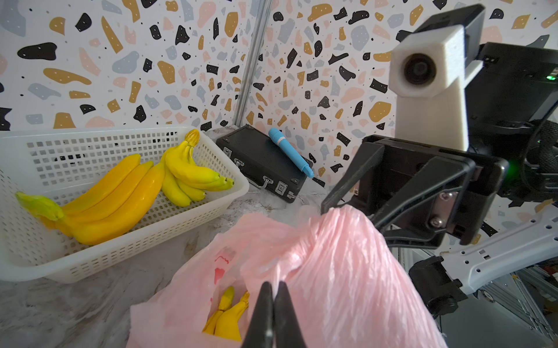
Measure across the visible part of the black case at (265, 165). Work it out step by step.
Actual size ~ 29.6 cm
Edge pixels: (232, 132), (296, 196)
Apparent size = sqrt((296 - 232)**2 + (196 - 132)**2) = 91 px
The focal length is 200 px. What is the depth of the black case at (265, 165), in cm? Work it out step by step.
Depth = focal length * actual size / apparent size = 200 * 29.6 / 91 = 65.1 cm
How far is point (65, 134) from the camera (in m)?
0.34
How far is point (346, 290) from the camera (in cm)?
9.7
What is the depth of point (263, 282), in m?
0.09
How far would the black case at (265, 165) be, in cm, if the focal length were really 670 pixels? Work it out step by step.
Depth = focal length * actual size / apparent size = 670 * 29.6 / 91 = 217.9 cm
